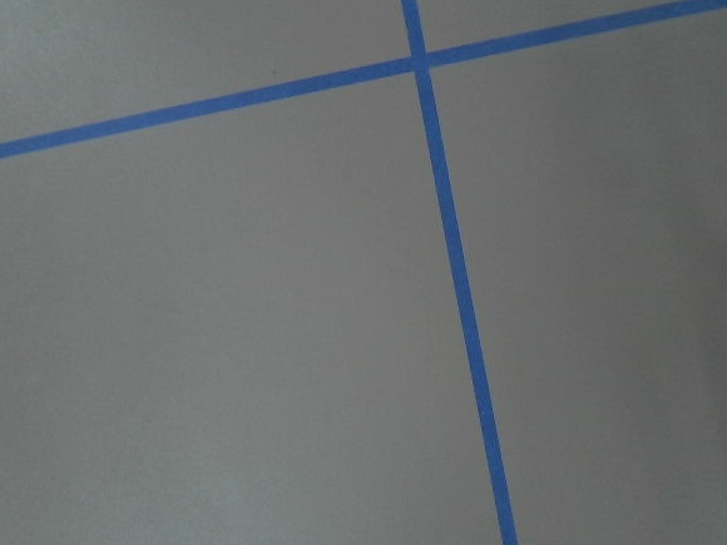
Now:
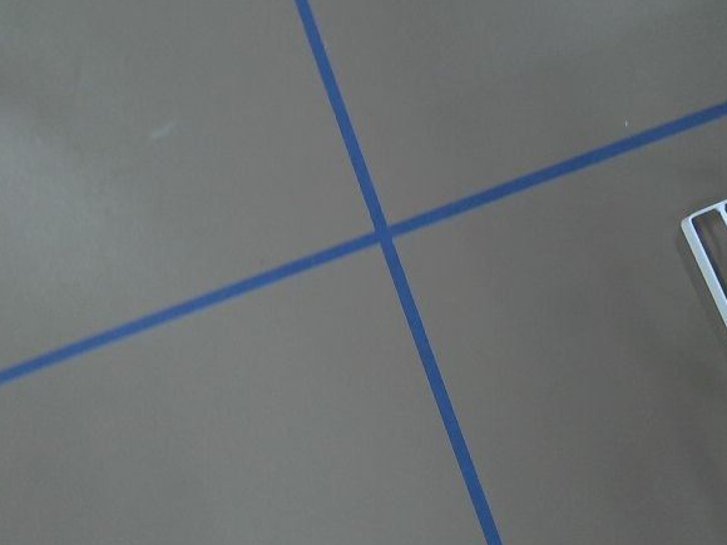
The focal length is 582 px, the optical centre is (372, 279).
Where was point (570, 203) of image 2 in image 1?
[638, 59]
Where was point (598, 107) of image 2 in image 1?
out of view
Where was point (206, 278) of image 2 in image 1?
[207, 81]
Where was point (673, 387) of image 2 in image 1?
[706, 279]
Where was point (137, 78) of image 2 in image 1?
out of view
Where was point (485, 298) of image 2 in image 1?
[523, 153]
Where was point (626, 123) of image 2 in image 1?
out of view
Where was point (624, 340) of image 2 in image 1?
[665, 221]
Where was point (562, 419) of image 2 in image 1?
[581, 295]
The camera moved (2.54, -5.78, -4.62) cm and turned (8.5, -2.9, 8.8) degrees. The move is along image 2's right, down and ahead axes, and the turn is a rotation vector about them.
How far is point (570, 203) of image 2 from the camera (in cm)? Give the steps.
In image 1: (638, 59)
Lens distortion: small
Without the rotation = (638, 59) rotated by (-8.5, 2.9, -8.8) degrees = (631, 110)
Shift in y = 110 - 203 = -93 px
Pixels from centre = 110 - 279 = -169 px
Depth = (focal length * move down - pixels from centre * move ahead) / shift = (582 * (-5.78) - (-169) * (-4.62)) / (-93) = (-3363.96 - 780.78) / (-93) = -4144.74 / (-93) = 44.6 cm
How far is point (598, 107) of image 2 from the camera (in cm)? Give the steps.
In image 1: out of view, so can't triangulate
Depth ≈ 45.1 cm
